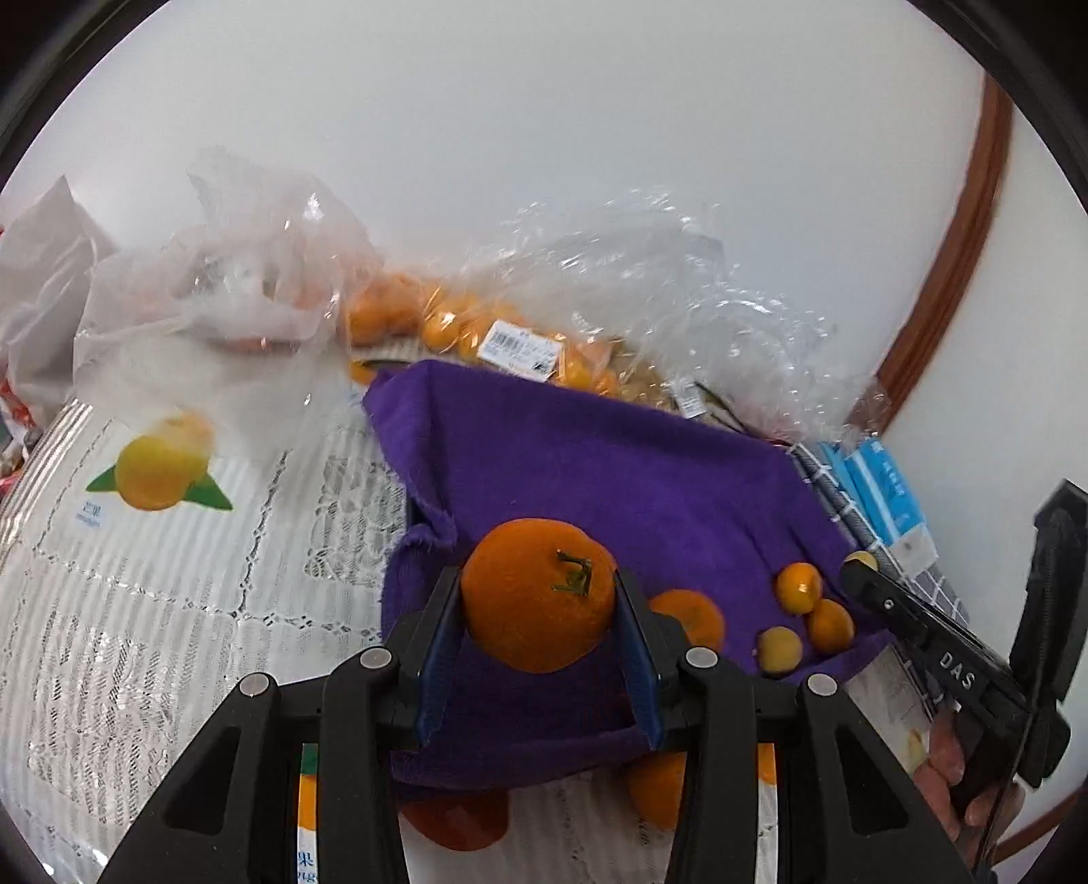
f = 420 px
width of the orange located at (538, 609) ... 41 mm
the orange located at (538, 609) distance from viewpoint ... 101 mm
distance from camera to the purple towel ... 283 mm
